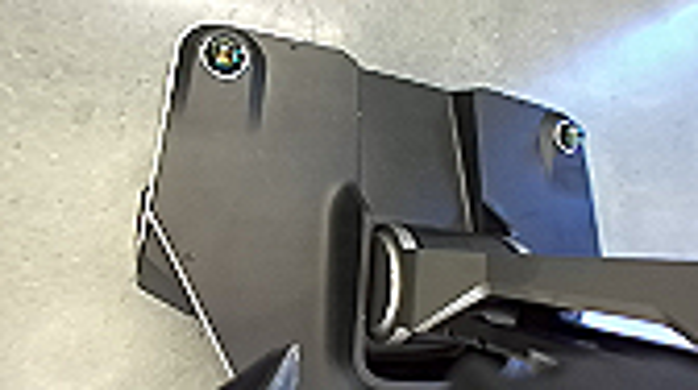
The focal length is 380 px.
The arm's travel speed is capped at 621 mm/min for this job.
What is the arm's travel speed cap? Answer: 621 mm/min
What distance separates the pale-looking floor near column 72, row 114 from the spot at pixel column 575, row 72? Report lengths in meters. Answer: 1.234
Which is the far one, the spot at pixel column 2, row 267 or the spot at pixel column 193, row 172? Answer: spot at pixel column 2, row 267
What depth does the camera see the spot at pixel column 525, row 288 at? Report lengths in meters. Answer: 0.281
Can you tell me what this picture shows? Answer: A blurry close view of a dark plastic-looking piece of equipment with two round fittings at its upper corners and an angular arm-like part in front, above a pale floor.
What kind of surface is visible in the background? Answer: It is a pale grey, smooth-looking floor.
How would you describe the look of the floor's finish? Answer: Faintly mottled or speckled
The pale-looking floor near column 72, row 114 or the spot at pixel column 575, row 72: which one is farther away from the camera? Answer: spot at pixel column 575, row 72
